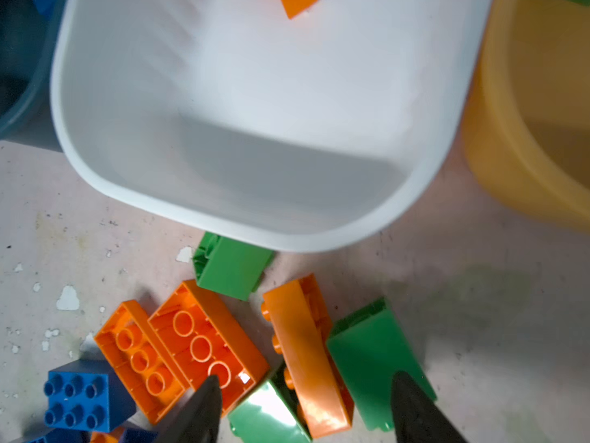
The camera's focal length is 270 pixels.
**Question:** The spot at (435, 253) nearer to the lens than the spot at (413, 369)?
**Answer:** No.

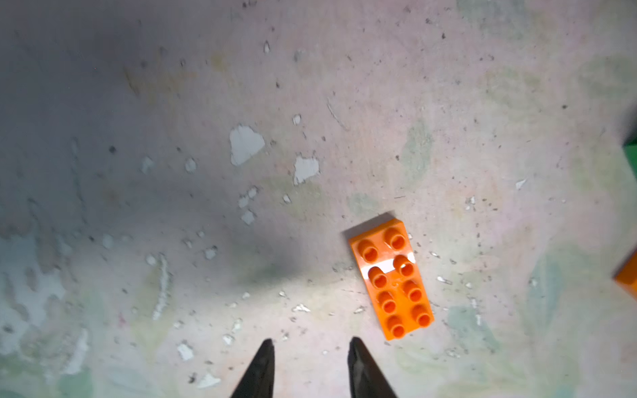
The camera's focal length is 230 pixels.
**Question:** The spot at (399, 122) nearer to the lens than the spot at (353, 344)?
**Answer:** No.

